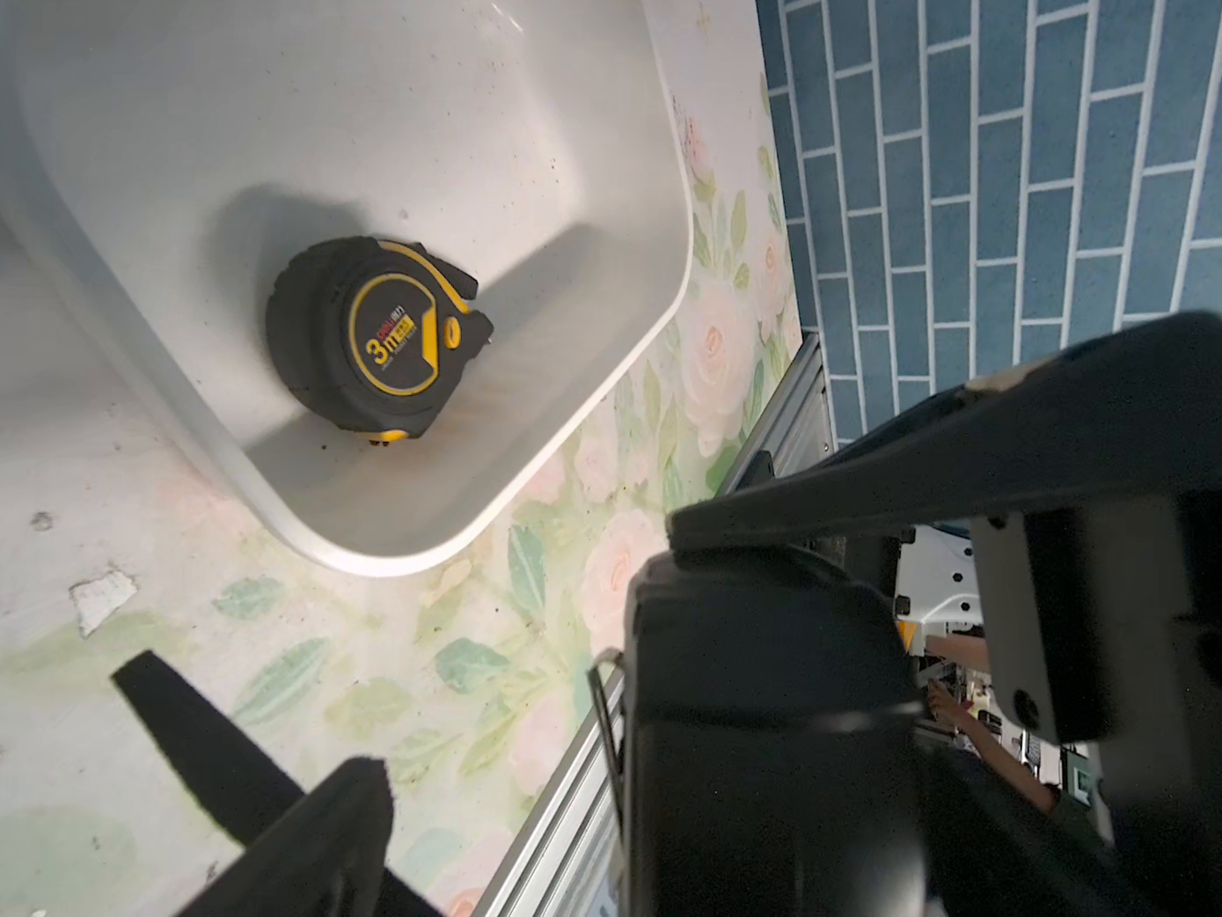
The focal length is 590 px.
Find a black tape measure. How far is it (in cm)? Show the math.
Location: (372, 325)
Endpoints: (315, 412), (422, 247)
Size in pixels = √((422 - 315)² + (412 - 247)²) = 197 px
True size ≈ 6.2 cm
Distance from the camera = focal length · true size / size in pixels = 590 · 6.2 / 197 = 18.6 cm
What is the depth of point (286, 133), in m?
0.195
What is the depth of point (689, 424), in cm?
45.0
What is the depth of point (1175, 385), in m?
0.080
